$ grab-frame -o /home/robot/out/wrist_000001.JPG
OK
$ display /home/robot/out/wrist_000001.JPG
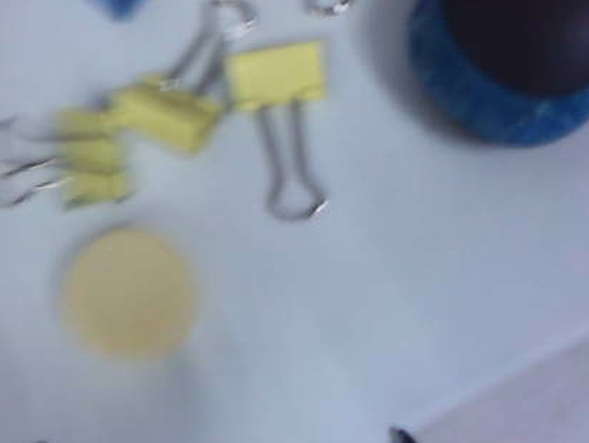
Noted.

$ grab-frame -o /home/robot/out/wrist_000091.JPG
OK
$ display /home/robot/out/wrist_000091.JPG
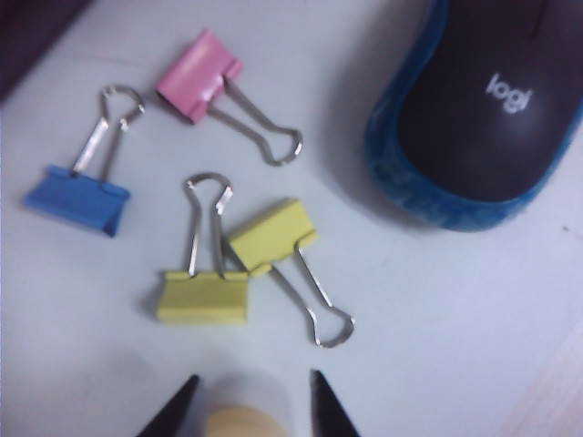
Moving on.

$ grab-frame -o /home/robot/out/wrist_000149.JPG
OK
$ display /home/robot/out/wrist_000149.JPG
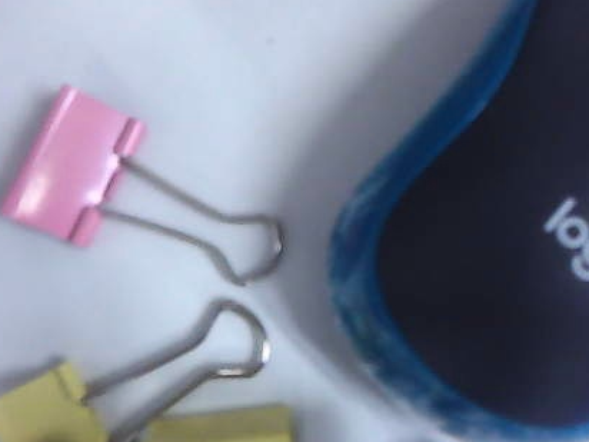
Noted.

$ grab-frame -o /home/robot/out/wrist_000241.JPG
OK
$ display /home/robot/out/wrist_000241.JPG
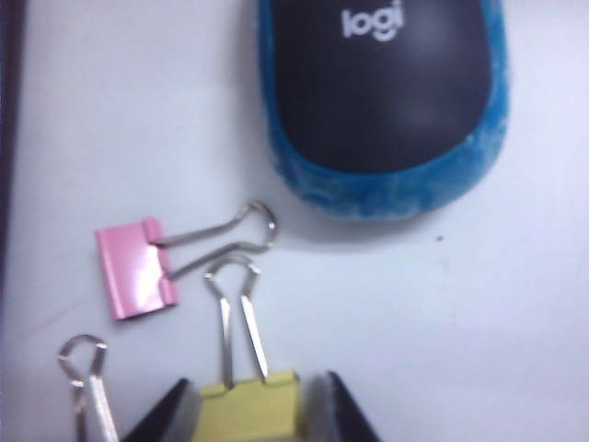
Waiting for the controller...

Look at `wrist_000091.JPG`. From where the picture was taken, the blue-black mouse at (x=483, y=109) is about 0.109 meters away.
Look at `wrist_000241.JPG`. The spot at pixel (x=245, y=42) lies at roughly 0.124 meters from the camera.
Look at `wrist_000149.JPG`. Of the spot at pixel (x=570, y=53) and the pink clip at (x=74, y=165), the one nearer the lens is the spot at pixel (x=570, y=53).
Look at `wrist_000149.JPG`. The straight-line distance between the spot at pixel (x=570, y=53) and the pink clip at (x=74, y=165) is 0.085 meters.
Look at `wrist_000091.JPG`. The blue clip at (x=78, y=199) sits 0.128 meters from the camera.
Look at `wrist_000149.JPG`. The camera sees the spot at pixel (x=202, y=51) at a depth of 0.125 meters.
